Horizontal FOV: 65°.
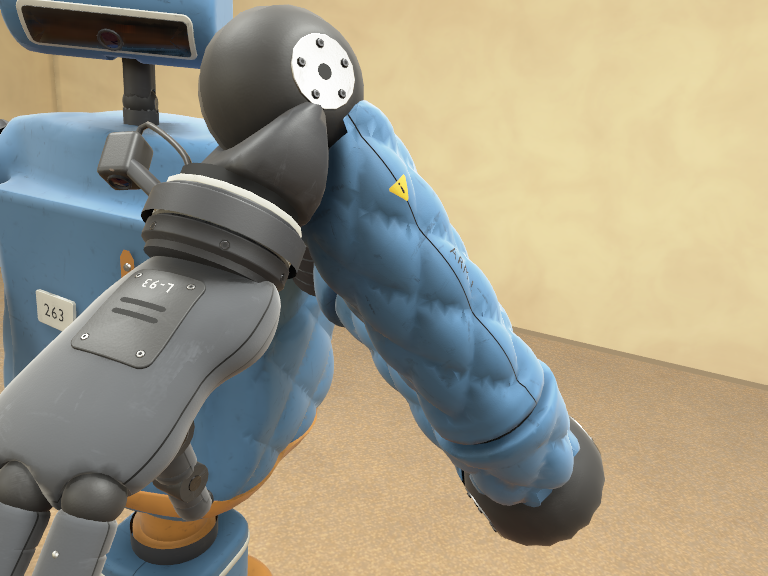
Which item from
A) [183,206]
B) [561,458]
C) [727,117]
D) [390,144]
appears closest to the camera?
[183,206]

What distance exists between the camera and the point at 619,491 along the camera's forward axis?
232.3cm

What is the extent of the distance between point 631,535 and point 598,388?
1094mm

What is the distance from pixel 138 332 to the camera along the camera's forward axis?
207mm

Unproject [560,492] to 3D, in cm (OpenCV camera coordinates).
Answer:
(10.9, 12.6, 37.0)

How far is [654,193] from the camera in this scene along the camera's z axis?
3266 millimetres

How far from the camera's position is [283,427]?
740mm

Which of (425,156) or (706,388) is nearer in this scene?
(706,388)

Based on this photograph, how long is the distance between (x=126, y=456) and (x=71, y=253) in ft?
1.82

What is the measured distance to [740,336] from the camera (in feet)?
10.87

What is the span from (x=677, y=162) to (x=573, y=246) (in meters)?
0.70

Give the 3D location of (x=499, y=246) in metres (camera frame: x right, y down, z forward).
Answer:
(0.706, -0.254, 3.669)

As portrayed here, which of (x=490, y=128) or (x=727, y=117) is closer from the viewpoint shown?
(x=727, y=117)

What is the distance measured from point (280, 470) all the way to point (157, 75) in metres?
3.17

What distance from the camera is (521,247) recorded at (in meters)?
3.62

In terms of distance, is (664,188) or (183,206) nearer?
(183,206)

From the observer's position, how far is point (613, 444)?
2628 millimetres

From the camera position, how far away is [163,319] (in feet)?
0.69

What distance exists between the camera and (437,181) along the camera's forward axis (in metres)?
3.69

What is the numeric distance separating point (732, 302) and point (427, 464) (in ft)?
6.74

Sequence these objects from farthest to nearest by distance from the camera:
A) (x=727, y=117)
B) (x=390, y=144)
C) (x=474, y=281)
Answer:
(x=727, y=117)
(x=474, y=281)
(x=390, y=144)

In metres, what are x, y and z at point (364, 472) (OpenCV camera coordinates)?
(-0.074, 0.702, 2.283)

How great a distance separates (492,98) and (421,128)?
458mm
